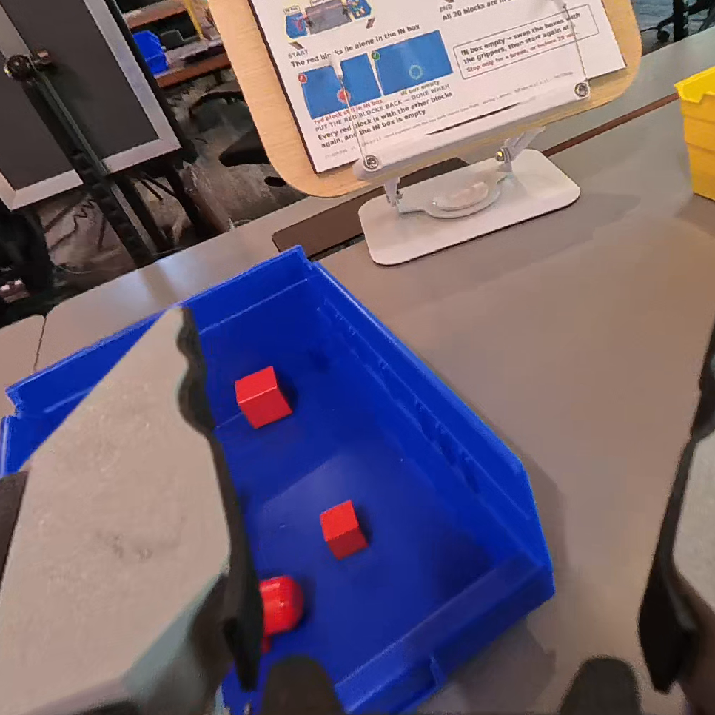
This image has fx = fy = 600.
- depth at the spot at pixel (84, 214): 3484 millimetres
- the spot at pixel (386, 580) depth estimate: 334 millimetres
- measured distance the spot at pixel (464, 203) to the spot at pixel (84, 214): 3295 millimetres
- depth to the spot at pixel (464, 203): 623 millimetres
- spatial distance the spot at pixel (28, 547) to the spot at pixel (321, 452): 350 millimetres
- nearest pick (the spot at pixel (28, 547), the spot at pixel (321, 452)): the spot at pixel (28, 547)
